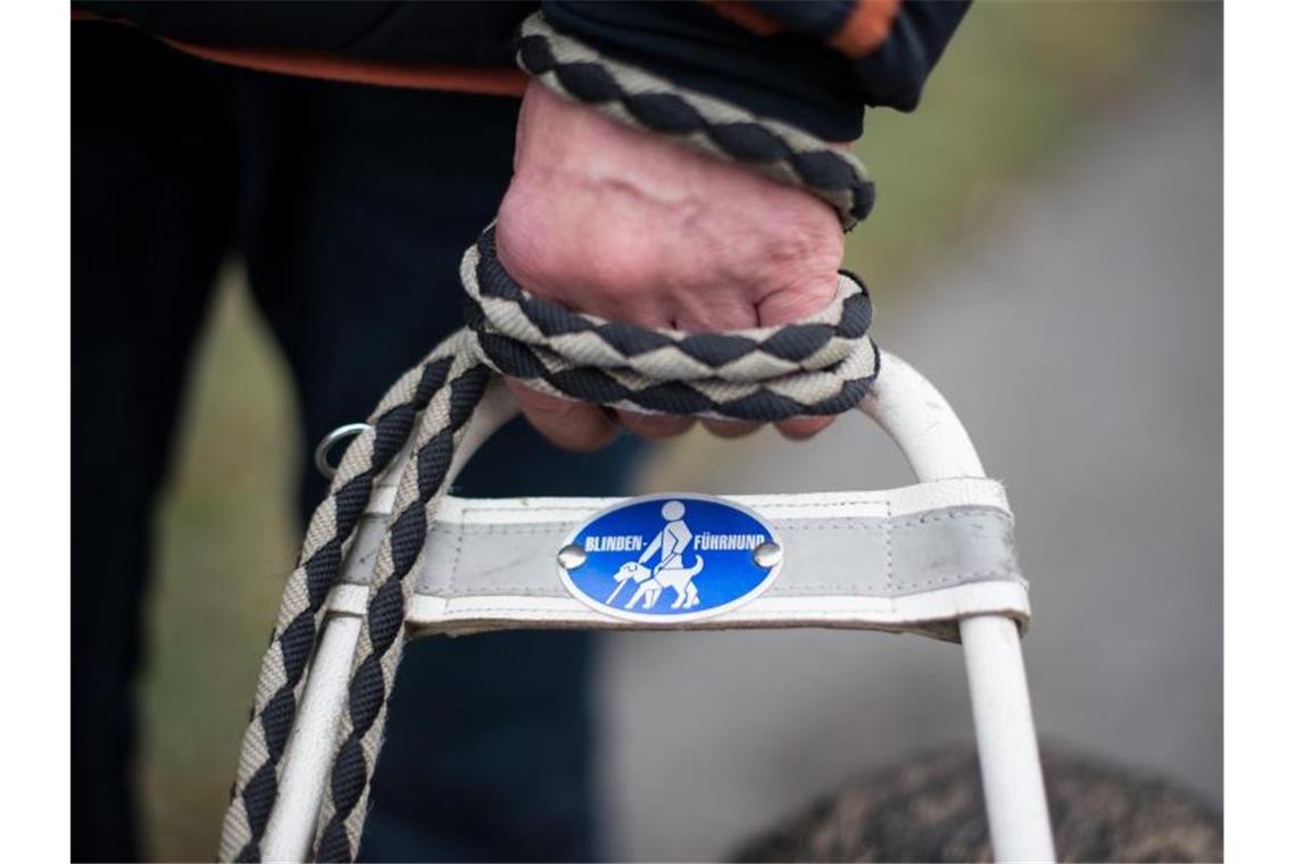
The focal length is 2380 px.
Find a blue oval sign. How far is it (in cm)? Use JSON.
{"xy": [670, 557], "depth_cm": 63.1}
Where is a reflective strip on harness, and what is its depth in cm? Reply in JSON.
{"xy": [812, 587], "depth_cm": 61.8}
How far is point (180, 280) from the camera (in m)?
0.90
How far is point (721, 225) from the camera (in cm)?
64.0
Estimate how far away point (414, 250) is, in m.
0.81
